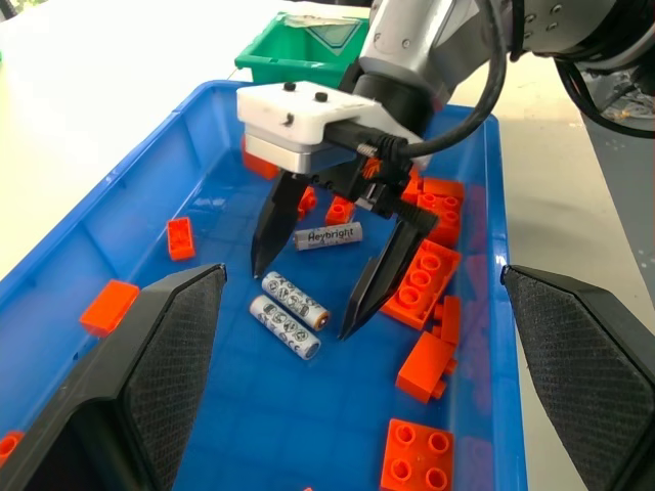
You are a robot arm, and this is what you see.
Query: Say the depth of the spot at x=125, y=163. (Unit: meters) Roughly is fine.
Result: 0.25m
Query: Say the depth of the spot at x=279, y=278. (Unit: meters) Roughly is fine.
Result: 0.24m
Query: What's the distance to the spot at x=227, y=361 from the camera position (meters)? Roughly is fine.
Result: 0.22m
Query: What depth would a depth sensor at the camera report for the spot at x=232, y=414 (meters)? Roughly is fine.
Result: 0.20m
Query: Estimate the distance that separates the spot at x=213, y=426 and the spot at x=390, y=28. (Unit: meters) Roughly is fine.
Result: 0.21m
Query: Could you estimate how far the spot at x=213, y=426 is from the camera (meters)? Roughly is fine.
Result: 0.20m
